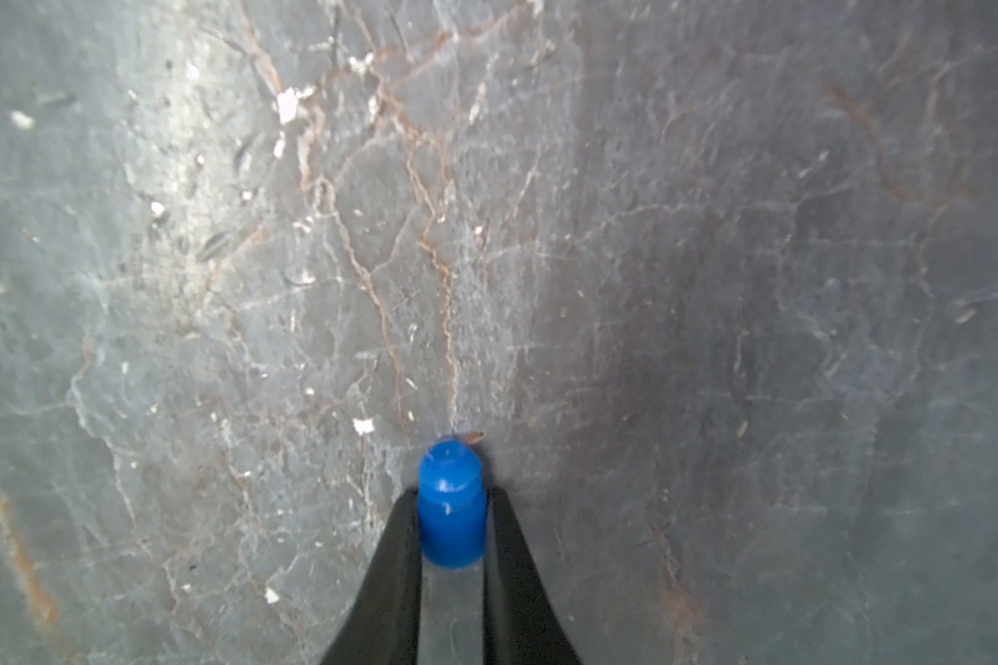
Side to side, the width of the blue stopper is about 15 millimeters.
